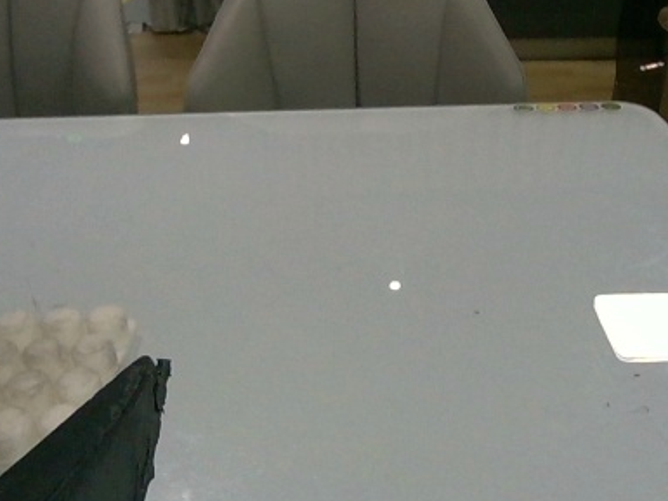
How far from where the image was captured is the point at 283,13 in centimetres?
94.1

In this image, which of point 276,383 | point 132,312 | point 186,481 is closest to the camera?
point 186,481

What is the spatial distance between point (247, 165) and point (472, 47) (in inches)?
14.25

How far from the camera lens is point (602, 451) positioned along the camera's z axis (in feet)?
1.363

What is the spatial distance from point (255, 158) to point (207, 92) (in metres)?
0.180

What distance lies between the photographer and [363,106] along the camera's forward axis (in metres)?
0.959

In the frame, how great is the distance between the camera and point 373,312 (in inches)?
21.07

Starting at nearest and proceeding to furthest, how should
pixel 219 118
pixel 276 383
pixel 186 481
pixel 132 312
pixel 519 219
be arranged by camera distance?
1. pixel 186 481
2. pixel 276 383
3. pixel 132 312
4. pixel 519 219
5. pixel 219 118

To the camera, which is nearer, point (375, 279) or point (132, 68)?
point (375, 279)

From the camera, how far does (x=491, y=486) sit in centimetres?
40.0

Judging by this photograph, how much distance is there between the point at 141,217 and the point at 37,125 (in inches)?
12.00

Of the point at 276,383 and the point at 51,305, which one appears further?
the point at 51,305

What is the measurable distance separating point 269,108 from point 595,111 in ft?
1.428

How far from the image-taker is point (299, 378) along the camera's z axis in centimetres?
47.8

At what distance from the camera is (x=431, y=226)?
63.8 cm

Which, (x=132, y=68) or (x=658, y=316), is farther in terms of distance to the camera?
(x=132, y=68)

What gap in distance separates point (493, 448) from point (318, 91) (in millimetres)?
651

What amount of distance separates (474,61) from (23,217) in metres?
0.582

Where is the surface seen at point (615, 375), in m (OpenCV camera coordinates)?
(0.192, 0.085, 0.467)

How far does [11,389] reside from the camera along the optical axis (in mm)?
433

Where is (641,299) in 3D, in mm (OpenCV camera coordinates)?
(242, 38, 537)

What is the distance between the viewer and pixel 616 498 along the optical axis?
0.388m

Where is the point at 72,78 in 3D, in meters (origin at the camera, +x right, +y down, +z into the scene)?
(-0.371, -0.244, 0.980)
